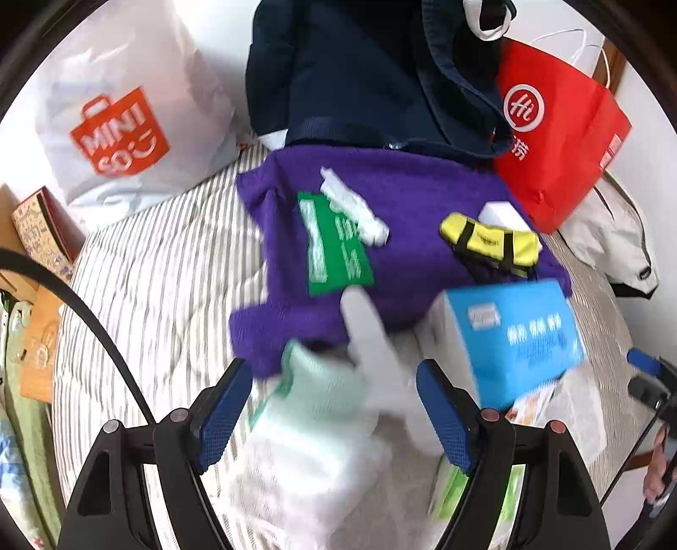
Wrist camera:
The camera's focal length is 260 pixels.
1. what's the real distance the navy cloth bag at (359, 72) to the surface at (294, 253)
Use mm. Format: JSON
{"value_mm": 273}
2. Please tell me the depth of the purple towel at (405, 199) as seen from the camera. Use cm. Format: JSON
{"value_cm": 28.6}
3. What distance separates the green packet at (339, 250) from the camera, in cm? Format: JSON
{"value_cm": 22.9}
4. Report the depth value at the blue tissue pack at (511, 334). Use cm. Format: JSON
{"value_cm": 14.7}
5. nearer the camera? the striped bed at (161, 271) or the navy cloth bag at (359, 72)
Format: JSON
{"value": "striped bed"}
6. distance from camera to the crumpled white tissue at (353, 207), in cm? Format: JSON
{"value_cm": 23.2}
